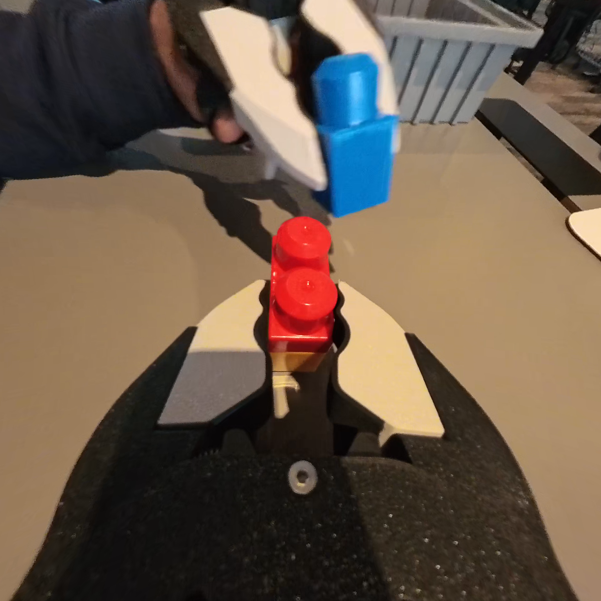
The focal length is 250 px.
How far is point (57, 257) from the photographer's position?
197 mm

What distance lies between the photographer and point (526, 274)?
23.7 cm

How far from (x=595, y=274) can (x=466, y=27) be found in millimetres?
293

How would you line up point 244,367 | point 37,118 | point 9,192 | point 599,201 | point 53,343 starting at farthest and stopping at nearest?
point 599,201 → point 9,192 → point 37,118 → point 53,343 → point 244,367

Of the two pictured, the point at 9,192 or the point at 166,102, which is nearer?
the point at 166,102

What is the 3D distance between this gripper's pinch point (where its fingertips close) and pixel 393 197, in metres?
0.198

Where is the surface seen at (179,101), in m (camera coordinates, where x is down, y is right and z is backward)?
(-0.156, -0.095, -0.198)

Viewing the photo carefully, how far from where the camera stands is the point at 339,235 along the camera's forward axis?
0.240 meters

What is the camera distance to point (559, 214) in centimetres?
28.9

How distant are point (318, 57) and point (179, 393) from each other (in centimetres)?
17.0

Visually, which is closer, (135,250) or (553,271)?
(135,250)

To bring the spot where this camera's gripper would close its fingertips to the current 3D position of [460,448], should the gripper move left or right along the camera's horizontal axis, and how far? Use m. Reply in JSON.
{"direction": "right", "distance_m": 0.037}

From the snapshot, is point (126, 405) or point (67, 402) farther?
point (67, 402)

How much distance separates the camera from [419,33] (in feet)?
0.888

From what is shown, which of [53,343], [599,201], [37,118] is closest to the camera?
[53,343]

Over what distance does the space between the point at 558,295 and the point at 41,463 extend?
394mm

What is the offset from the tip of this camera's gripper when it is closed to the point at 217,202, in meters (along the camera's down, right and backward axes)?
(-0.088, -0.082, -0.101)

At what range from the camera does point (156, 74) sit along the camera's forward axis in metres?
0.188

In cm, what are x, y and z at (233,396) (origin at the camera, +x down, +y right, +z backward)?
(2.6, -1.8, -6.9)

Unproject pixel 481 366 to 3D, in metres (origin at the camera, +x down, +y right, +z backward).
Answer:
(0.049, 0.134, -0.186)

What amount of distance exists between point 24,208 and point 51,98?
3.64 inches

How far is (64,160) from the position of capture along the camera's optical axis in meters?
0.226

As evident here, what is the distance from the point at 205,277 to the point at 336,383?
0.524ft

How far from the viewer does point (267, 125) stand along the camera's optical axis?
0.113 m

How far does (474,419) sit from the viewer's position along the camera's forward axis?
0.218 ft

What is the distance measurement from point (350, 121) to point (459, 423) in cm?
11.4

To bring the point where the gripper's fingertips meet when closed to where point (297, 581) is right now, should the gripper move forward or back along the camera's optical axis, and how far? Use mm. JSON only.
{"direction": "back", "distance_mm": 106}
